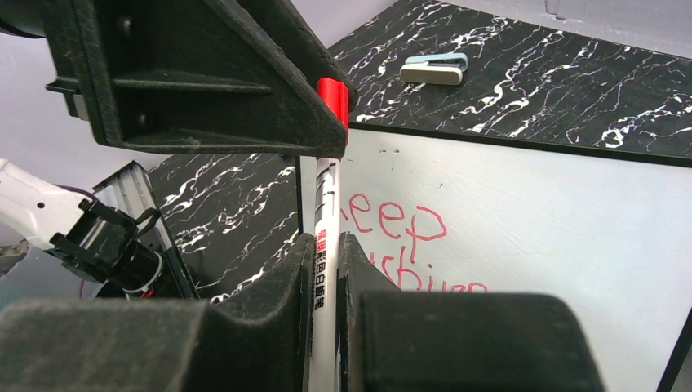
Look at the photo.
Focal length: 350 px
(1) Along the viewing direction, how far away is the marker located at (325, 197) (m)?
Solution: Around 0.144 metres.
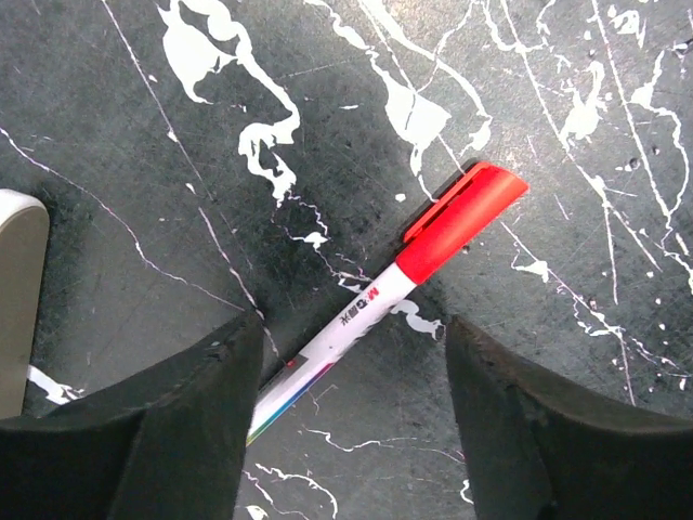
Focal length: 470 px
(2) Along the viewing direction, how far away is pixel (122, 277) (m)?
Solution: Around 0.144 metres.
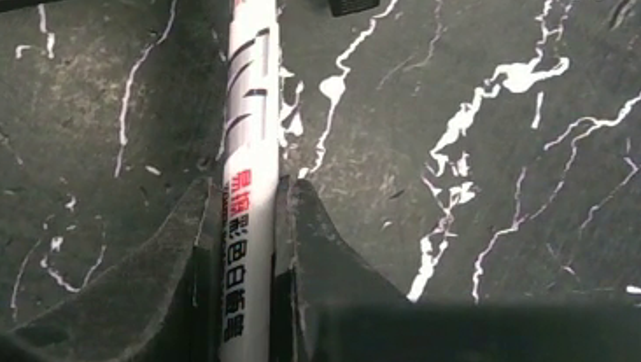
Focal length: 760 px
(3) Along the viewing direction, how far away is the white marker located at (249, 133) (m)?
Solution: Around 0.140 metres.
